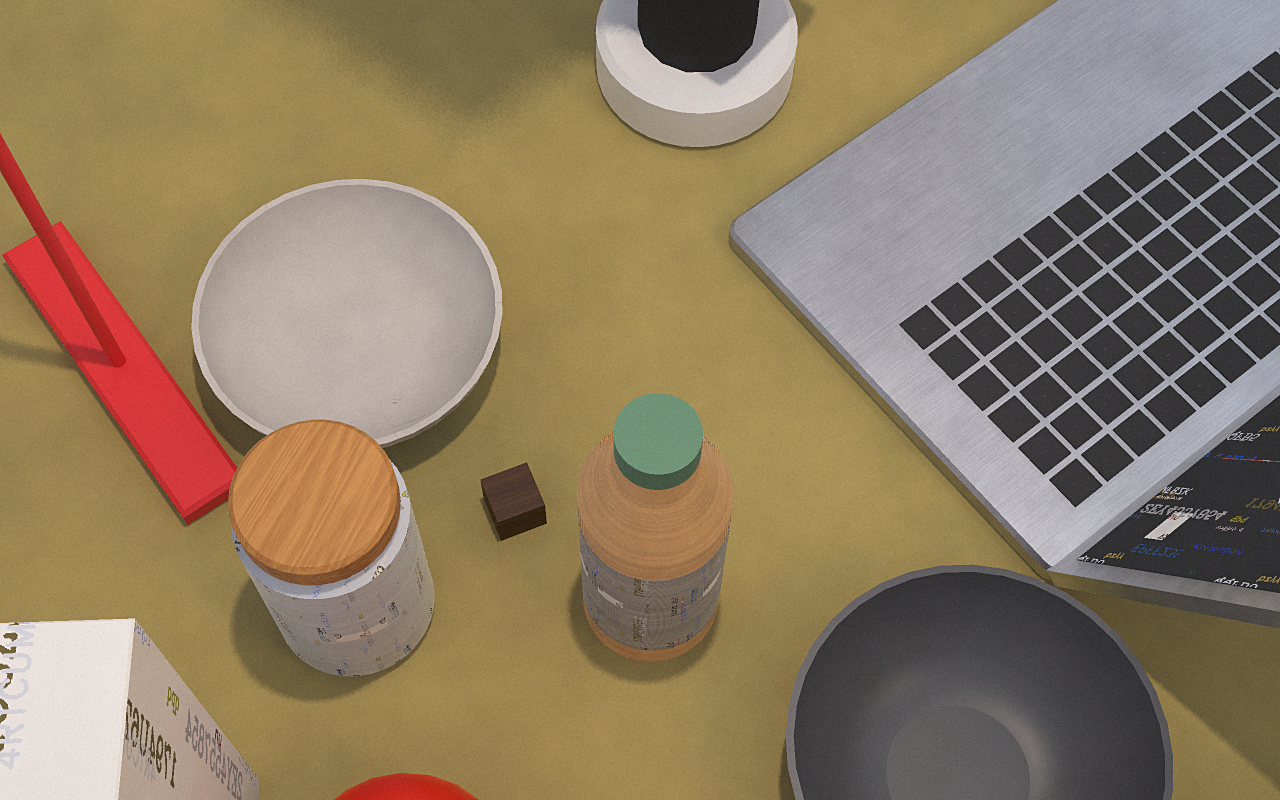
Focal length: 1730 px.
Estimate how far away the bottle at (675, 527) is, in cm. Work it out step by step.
Real span ~ 5.3 cm
Edge pixels: (579, 527), (729, 527)
Span in pixels = 729 - 579 = 150 px
Distance from the camera = focal length * real span / span in pixels = 1730 * 5.3 / 150 = 61.1 cm
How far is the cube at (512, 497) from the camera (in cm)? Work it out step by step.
Real span ~ 2.8 cm
Edge pixels: (502, 471), (525, 531)
Span in pixels = sqrt((525 - 502)**2 + (531 - 471)**2) = 64 px
Distance from the camera = focal length * real span / span in pixels = 1730 * 2.8 / 64 = 75.7 cm
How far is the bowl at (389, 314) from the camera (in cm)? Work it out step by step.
Real span ~ 13.1 cm
Edge pixels: (196, 295), (499, 326)
Span in pixels = sqrt((499 - 196)**2 + (326 - 295)**2) = 305 px
Distance from the camera = focal length * real span / span in pixels = 1730 * 13.1 / 305 = 74.3 cm
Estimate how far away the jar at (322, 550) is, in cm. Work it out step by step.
Real span ~ 6.2 cm
Edge pixels: (248, 572), (416, 524)
Span in pixels = sqrt((416 - 248)**2 + (572 - 524)**2) = 175 px
Distance from the camera = focal length * real span / span in pixels = 1730 * 6.2 / 175 = 61.3 cm
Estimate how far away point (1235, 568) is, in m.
0.628
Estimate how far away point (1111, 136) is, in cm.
81.2
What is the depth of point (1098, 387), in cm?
75.3
